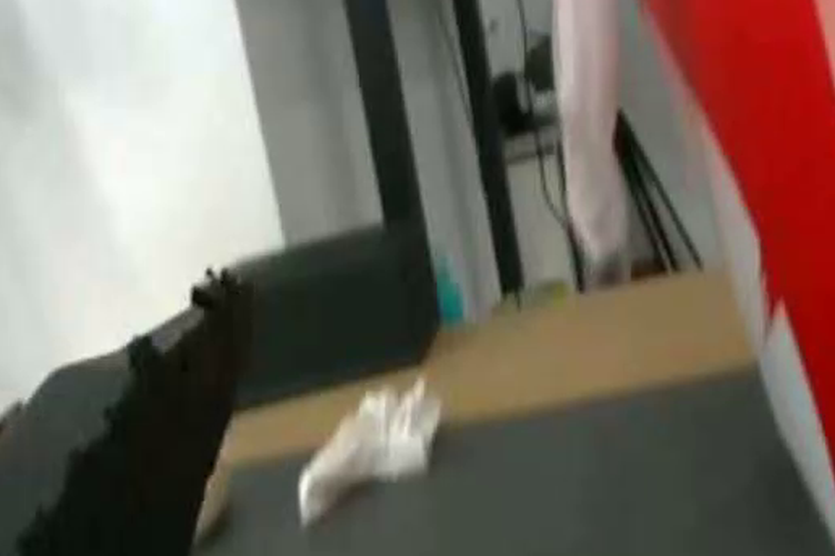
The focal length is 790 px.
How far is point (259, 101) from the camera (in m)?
0.859
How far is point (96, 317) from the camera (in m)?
0.937
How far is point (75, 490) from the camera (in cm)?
8.0
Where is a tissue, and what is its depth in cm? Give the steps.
Pixel: (372, 450)
Edges: (300, 476), (441, 411)
Size in the image = √((441 - 300)² + (476 - 411)²) = 155 px
True size ≈ 9.7 cm
Distance = focal length × true size / size in the image = 790 × 9.7 / 155 = 49.4 cm
